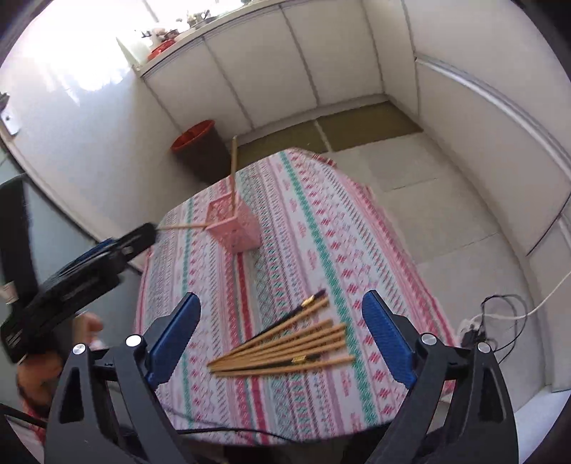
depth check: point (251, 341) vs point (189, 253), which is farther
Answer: Point (189, 253).
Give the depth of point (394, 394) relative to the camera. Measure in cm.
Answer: 21 cm.
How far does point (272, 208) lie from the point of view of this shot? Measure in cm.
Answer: 49 cm.
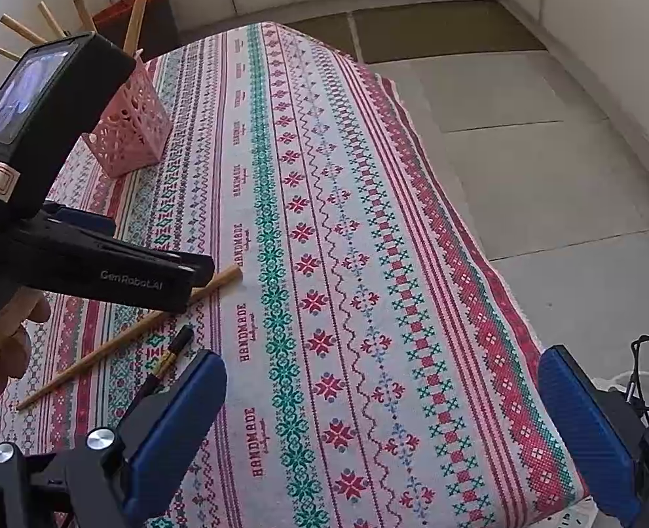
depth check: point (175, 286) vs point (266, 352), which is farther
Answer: Point (266, 352).
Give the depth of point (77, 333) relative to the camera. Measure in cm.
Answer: 28 cm.
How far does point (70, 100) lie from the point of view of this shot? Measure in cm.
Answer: 13 cm.
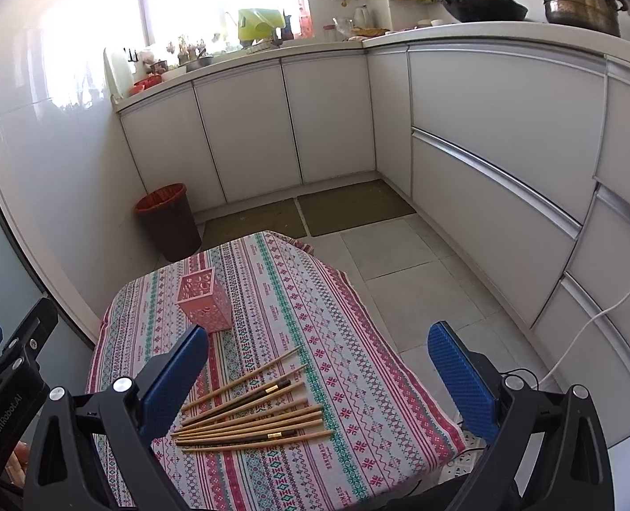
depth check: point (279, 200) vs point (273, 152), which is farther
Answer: Point (279, 200).
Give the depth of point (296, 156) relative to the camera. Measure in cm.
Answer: 128 cm.
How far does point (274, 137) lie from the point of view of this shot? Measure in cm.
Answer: 119 cm.
